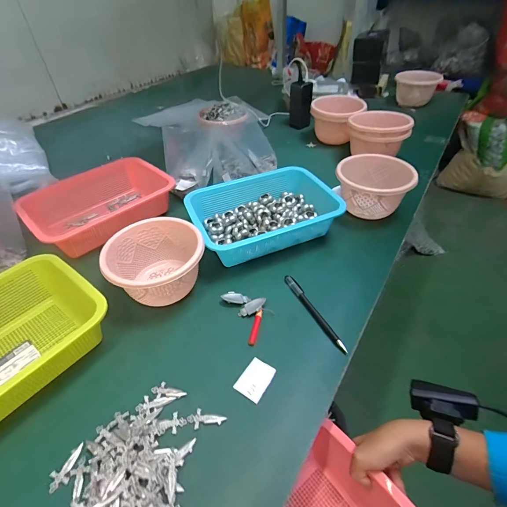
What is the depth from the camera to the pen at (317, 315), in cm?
46.4
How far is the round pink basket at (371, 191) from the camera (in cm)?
62.9
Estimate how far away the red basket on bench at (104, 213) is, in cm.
63.7
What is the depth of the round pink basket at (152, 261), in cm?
49.4
